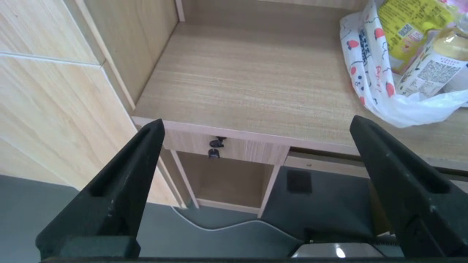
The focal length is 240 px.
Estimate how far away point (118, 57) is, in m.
0.39
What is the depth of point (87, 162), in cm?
70.9
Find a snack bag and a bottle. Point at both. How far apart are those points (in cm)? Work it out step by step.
Snack bag: at (410, 17), depth ≈ 46.1 cm
Bottle: at (441, 61), depth ≈ 39.2 cm
Offset in the image plane ≈ 10.9 cm
Depth offset = 46.1 − 39.2 = 6.9 cm
Distance = √(offset in the image plane² + depth offset²) = √(10.9² + 6.9²) = 12.9 cm
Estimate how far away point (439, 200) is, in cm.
7.6
